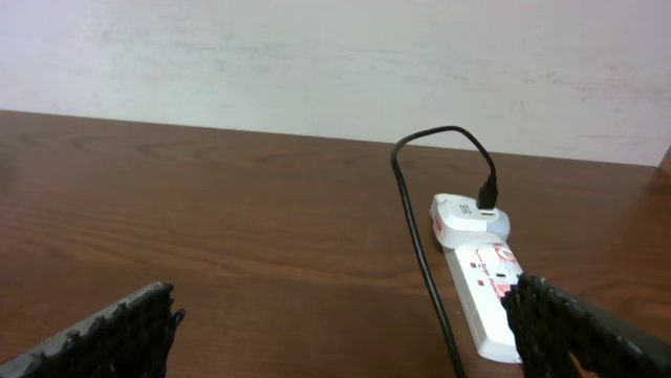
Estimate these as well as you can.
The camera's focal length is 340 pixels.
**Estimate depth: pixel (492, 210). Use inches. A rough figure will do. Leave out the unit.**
13

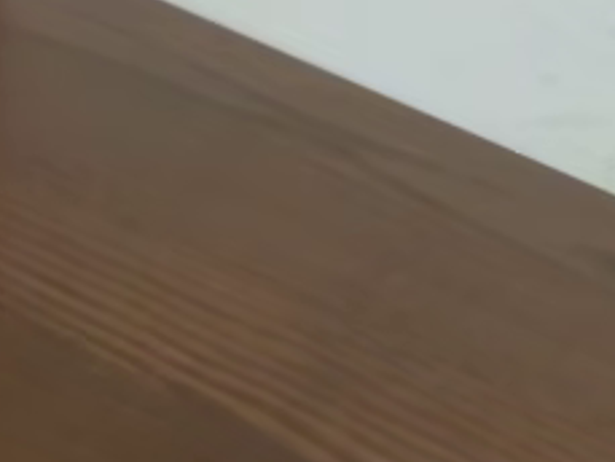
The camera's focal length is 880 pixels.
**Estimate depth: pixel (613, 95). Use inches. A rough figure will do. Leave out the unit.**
22

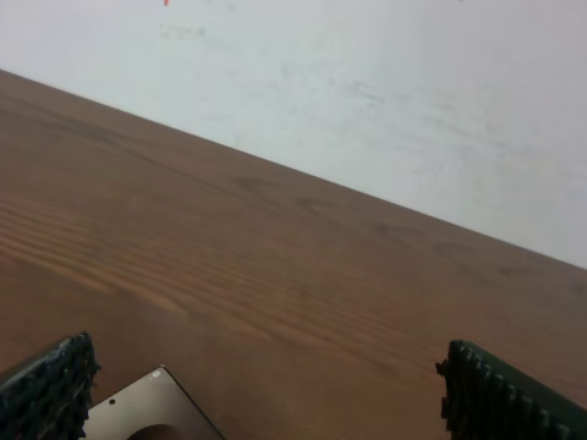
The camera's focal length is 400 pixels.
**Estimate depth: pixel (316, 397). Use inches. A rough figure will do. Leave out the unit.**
11

